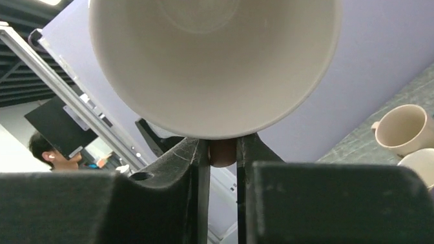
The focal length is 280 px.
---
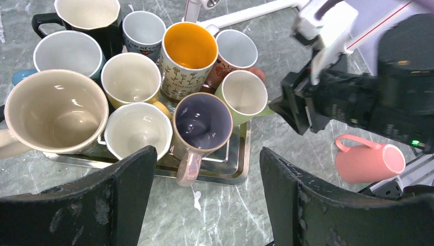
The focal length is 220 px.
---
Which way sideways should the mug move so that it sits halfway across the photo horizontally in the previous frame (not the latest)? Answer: left
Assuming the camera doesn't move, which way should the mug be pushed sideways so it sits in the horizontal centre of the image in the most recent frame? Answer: left
